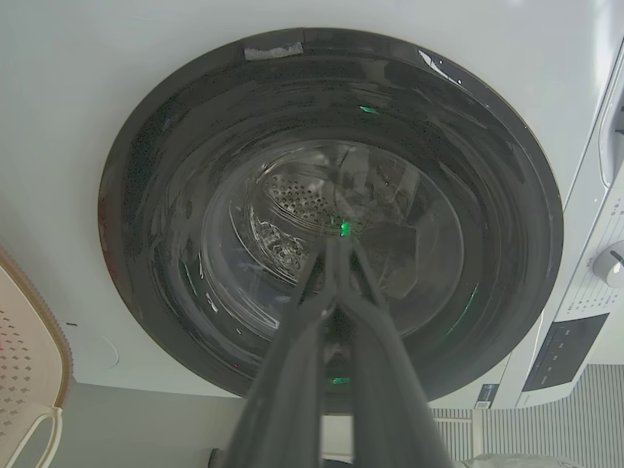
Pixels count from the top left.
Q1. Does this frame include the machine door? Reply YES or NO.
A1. YES

